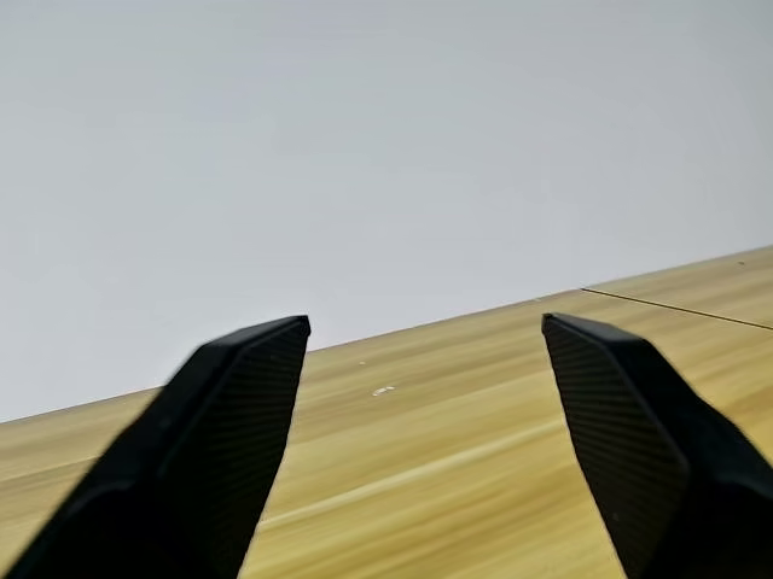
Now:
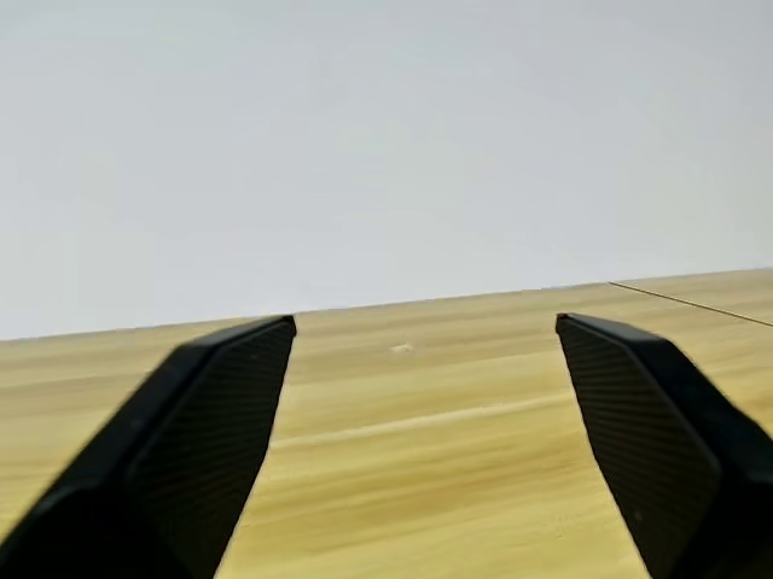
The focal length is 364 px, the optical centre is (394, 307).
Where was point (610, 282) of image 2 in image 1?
[582, 289]
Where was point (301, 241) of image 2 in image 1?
[275, 287]
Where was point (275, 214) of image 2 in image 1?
[246, 264]
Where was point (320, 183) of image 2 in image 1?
[288, 229]
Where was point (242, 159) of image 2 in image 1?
[206, 215]
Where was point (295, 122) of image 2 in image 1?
[256, 173]
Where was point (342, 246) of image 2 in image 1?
[317, 287]
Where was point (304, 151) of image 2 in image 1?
[269, 199]
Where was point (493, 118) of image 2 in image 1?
[449, 148]
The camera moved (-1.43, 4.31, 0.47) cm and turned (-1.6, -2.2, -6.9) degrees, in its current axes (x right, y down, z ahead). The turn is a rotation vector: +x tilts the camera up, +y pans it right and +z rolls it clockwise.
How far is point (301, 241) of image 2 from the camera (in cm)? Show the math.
In image 1: (275, 287)
Lens distortion: small
With the camera's turn undone = (275, 287) rotated by (1.6, 2.2, 6.9) degrees = (294, 264)
Parallax in y = 264 - 241 = 23 px
Pixels from centre = 264 - 307 = -43 px
Depth = (focal length · move down - pixels from centre · move ahead) / parallax = (364 · 4.31 - (-43) · 0.47) / 23 = (1568.84 - (-20.21)) / 23 = 1589.05 / 23 = 69.1 cm
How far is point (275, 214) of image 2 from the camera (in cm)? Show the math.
In image 1: (246, 264)
Lens distortion: small
With the camera's turn undone = (246, 264) rotated by (1.6, 2.2, 6.9) degrees = (268, 238)
Parallax in y = 238 - 214 = 24 px
Pixels from centre = 238 - 307 = -69 px
Depth = (focal length · move down - pixels from centre · move ahead) / parallax = (364 · 4.31 - (-69) · 0.47) / 24 = (1568.84 - (-32.43)) / 24 = 1601.27 / 24 = 66.7 cm
